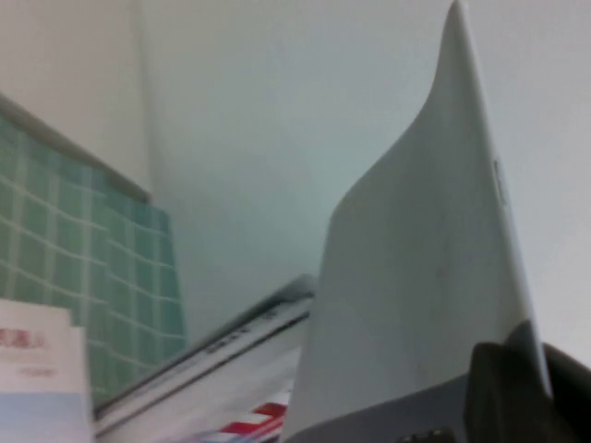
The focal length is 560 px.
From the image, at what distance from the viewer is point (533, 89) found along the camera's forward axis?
0.537m

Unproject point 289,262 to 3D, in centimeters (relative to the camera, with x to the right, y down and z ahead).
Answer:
(0.1, 3.8, 61.1)

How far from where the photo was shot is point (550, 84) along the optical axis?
531mm

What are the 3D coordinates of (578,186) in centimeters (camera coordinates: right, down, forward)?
(26.3, -3.7, 51.0)

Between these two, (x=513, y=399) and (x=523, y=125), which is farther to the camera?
(x=523, y=125)

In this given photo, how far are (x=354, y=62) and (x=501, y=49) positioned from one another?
0.155 m

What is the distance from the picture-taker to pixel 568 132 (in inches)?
20.43

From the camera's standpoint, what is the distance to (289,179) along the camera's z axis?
0.635 m

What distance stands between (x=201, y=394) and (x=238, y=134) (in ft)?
1.301

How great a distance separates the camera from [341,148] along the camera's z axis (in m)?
0.612

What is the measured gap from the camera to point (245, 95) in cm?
69.3

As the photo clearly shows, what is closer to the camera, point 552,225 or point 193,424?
point 193,424

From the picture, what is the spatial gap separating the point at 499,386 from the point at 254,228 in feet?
1.821

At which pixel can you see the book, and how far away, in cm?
(251, 367), 34.2 cm

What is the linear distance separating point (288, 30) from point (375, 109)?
16.6cm

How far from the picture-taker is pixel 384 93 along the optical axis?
602mm

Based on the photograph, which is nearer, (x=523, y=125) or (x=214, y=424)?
(x=214, y=424)

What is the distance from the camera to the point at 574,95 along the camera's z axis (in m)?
0.521
